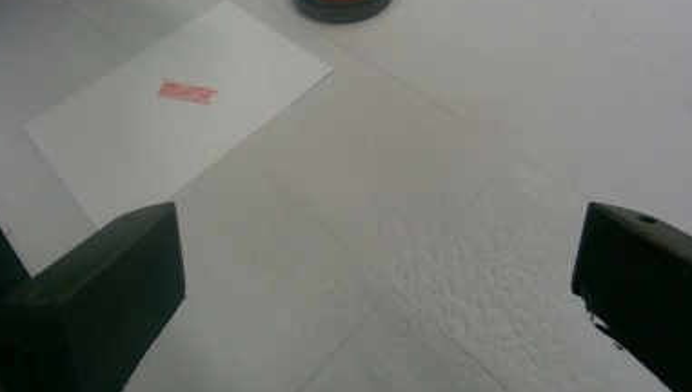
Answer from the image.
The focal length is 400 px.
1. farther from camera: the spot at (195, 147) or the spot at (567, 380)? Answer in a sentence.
Between the spot at (195, 147) and the spot at (567, 380), the object deeper in the scene is the spot at (195, 147).
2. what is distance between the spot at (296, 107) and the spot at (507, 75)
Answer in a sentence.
The segment joining the spot at (296, 107) and the spot at (507, 75) has a length of 11.8 cm.
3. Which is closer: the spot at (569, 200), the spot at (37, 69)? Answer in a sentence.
The spot at (569, 200) and the spot at (37, 69) differ in depth, and the closer of them is the spot at (569, 200).
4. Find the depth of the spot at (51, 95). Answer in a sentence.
The image puts the spot at (51, 95) at a depth of 23.1 cm.
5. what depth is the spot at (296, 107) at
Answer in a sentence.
Measured from the camera, the spot at (296, 107) is 21.6 cm away.
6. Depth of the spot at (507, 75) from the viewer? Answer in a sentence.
Along the camera's viewing axis, the spot at (507, 75) is 21.9 cm out.
